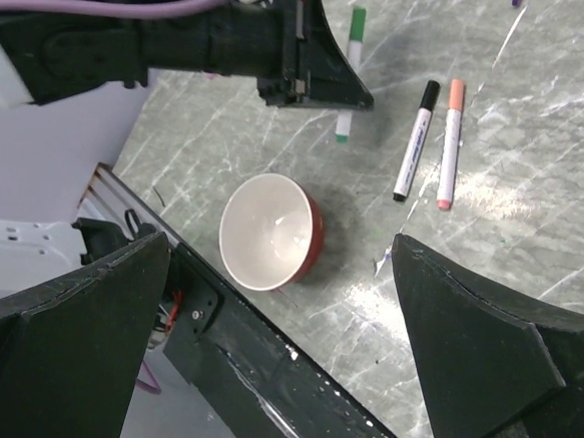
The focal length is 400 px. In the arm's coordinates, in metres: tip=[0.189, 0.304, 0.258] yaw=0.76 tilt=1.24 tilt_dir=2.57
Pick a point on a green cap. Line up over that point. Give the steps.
Green cap: at (357, 32)
Going straight down, the gripper lands at: (451, 284)
Offset right in the image ~ -0.037 m
Offset up in the image ~ 0.223 m
Image right, in the arm's axes = (cos(yaw), sin(yaw)) = (cos(0.76), sin(0.76)) = (0.725, 0.689)
Image up, in the arm's axes = (-sin(yaw), cos(yaw)) = (-0.689, 0.725)
Move = offset right * image right + offset up * image up = -0.037 * (0.725, 0.689) + 0.223 * (-0.689, 0.725) = (-0.180, 0.136) m
Target = tip + move = (0.189, 0.304) + (-0.180, 0.136) = (0.009, 0.440) m
Distance to move = sqrt((-0.180)**2 + 0.136**2) = 0.226 m
Lined up before the move (within 0.02 m)? 0.226 >= 0.02, so no
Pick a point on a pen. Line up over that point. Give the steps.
Pen: at (419, 132)
Going straight down, the gripper lands at: (451, 284)
Offset right in the image ~ -0.011 m
Offset up in the image ~ 0.143 m
Image right, in the arm's axes = (cos(yaw), sin(yaw)) = (cos(0.76), sin(0.76)) = (0.725, 0.689)
Image up, in the arm's axes = (-sin(yaw), cos(yaw)) = (-0.689, 0.725)
Move = offset right * image right + offset up * image up = -0.011 * (0.725, 0.689) + 0.143 * (-0.689, 0.725) = (-0.107, 0.096) m
Target = tip + move = (0.189, 0.304) + (-0.107, 0.096) = (0.082, 0.400) m
Distance to move = sqrt((-0.107)**2 + 0.096**2) = 0.144 m
Lined up before the move (within 0.02 m)? 0.144 >= 0.02, so no
